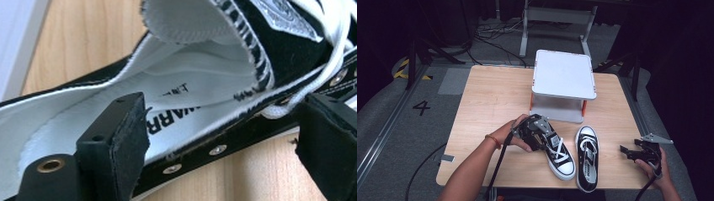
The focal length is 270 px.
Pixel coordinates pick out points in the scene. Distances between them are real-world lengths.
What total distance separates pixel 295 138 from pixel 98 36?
15.0 centimetres

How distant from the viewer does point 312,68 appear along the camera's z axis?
4.65 inches

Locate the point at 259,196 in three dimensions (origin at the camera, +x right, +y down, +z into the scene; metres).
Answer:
(0.046, 0.055, 0.147)

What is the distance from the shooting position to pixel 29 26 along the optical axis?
0.200m

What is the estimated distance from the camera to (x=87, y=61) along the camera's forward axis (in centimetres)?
19.3

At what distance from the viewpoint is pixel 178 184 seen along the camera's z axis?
154 millimetres

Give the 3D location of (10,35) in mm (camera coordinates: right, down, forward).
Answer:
(-113, -44, 198)

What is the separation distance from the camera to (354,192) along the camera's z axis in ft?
0.229

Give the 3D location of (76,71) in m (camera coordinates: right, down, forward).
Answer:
(-0.068, -0.019, 0.191)

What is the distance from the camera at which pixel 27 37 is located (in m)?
0.198

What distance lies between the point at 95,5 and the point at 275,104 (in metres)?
0.160

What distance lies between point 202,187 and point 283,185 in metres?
0.047

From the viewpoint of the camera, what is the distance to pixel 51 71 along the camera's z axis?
193mm

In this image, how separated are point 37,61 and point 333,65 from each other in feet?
0.604

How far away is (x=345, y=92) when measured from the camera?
12.6 cm

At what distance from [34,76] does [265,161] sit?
16.1cm

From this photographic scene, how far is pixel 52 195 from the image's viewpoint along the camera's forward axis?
63 mm

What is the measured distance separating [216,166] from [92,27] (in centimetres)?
13.2
